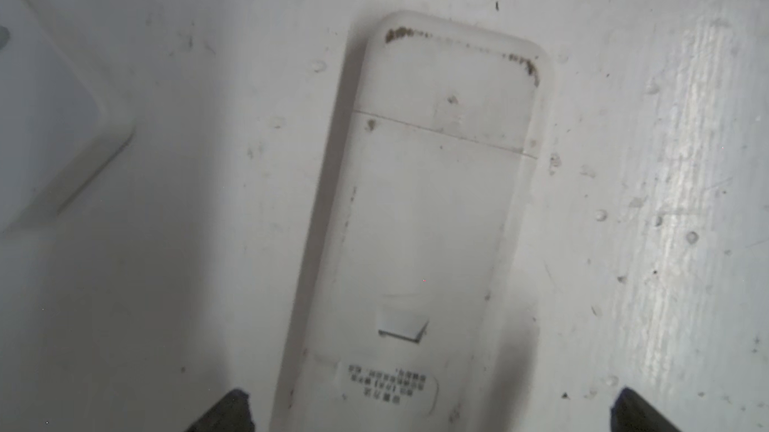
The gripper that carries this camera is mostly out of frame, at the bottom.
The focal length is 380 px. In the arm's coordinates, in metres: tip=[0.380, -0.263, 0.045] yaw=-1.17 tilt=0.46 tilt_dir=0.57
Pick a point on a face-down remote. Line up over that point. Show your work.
Face-down remote: at (428, 242)
Spot straight below the gripper: (428, 380)
Gap right in the picture ≈ 0.001 m
Gap up in the picture ≈ 0.038 m
Picture right, in the arm's axes = (cos(yaw), sin(yaw)) = (cos(-1.17), sin(-1.17)) = (0.390, -0.921)
Picture up, in the arm's axes = (-sin(yaw), cos(yaw)) = (0.921, 0.390)
Move = gap right × picture right + gap up × picture up = 0.001 × (0.390, -0.921) + 0.038 × (0.921, 0.390) = (0.035, 0.014) m
Target = tip + move = (0.380, -0.263) + (0.035, 0.014) = (0.415, -0.249) m
Length of the move = √(0.035² + 0.014²) = 0.038 m
Lined up to begin with (within 0.02 m)? 0.038 ≥ 0.02, so no
